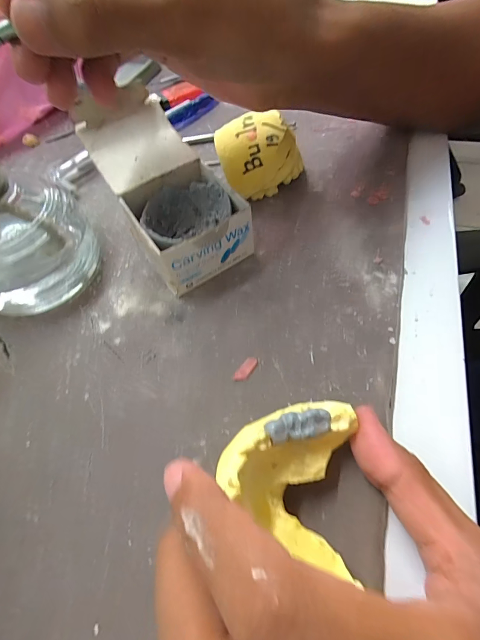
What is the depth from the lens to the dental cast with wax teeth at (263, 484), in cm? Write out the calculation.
Edge pixels: (342, 401), (342, 579)
Physical size parallel to the image plane: about 6.2 cm
Size in the image = 579 - 401 = 178 px
Focal length: about 340 px
Distance = focal length * physical size / size in the image = 340 * 6.2 / 178 = 11.8 cm
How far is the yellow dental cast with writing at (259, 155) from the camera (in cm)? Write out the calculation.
Edge pixels: (244, 113), (275, 194)
Physical size parallel to the image plane: about 5.7 cm
Size in the image = sqrt((275 - 244)^2 + (194 - 113)^2) = 87 px
Distance = focal length * physical size / size in the image = 340 * 5.7 / 87 = 22.3 cm
